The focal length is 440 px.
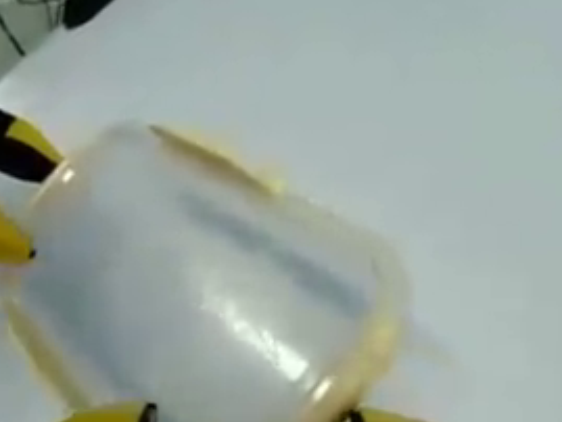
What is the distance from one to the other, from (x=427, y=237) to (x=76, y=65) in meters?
0.406

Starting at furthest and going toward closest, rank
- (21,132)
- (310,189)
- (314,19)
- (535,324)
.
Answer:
(314,19)
(310,189)
(21,132)
(535,324)

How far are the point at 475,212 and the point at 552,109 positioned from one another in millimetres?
94

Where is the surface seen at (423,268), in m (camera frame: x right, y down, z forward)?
(0.068, 0.027, 0.202)

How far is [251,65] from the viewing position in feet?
1.073

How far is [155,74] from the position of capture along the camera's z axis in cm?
36.1

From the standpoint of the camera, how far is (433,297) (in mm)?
193

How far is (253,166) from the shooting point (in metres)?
0.268

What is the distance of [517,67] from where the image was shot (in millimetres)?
255

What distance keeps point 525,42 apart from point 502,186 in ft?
0.437

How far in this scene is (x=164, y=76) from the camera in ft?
1.166

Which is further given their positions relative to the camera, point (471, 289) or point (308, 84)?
point (308, 84)

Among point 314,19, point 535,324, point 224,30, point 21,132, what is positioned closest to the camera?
point 535,324

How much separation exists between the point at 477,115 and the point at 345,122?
0.082 m

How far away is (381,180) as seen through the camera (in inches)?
9.32

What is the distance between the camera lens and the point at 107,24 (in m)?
0.466

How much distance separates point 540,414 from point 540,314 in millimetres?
46

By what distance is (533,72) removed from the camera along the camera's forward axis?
0.818ft

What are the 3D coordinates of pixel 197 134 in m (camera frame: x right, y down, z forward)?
(-0.057, -0.053, 0.299)

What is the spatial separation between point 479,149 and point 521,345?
0.111 m

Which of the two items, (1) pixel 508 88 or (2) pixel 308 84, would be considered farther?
(2) pixel 308 84

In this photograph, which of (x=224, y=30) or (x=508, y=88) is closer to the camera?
(x=508, y=88)

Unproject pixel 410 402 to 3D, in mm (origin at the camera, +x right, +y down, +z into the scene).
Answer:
(56, 81, 170)
